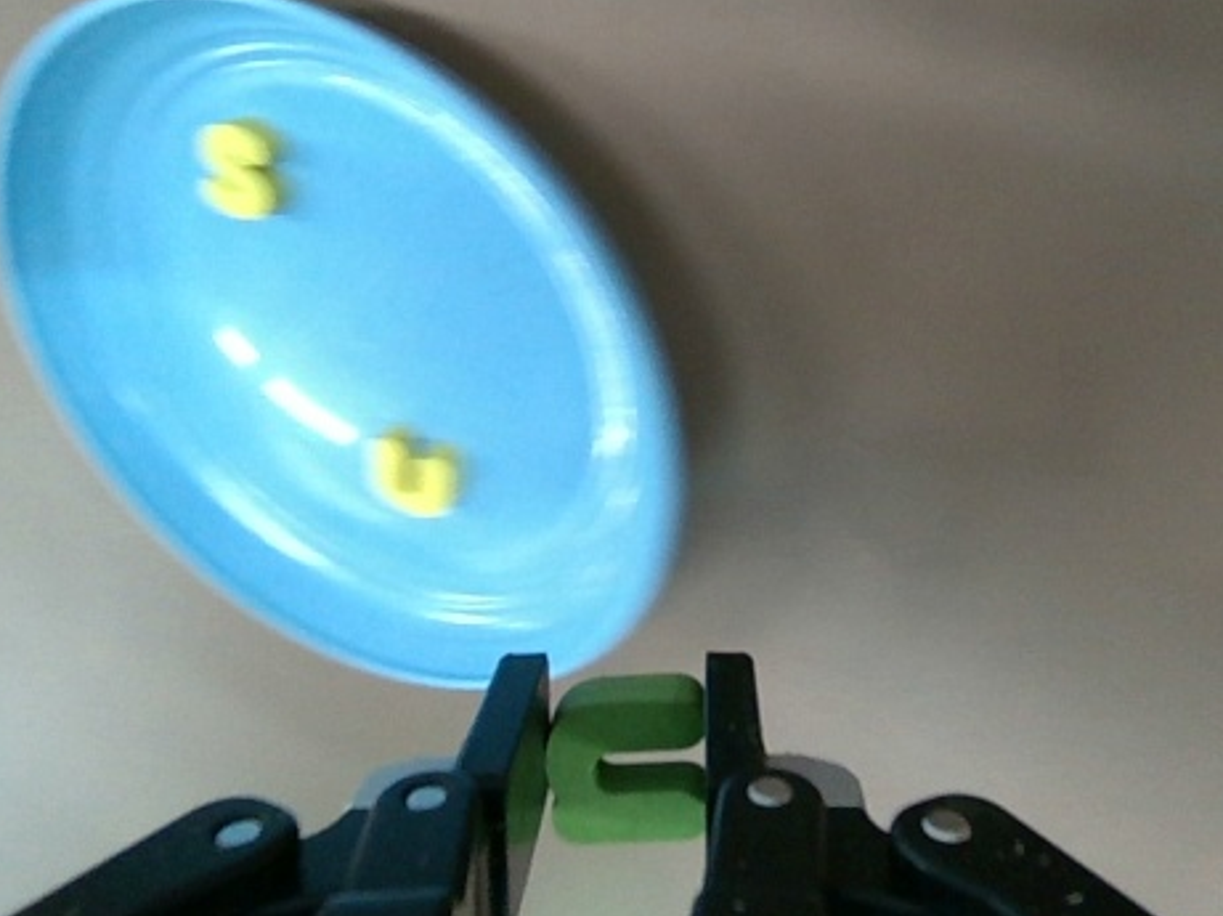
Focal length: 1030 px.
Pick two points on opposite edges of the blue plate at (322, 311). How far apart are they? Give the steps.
Real size ~ 19.2 cm
Edge pixels: (41, 35), (632, 626)
Size in pixels = sqrt((632 - 41)**2 + (626 - 35)**2) = 836 px
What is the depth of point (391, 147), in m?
0.23
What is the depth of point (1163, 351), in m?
0.20
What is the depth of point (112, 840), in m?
0.52
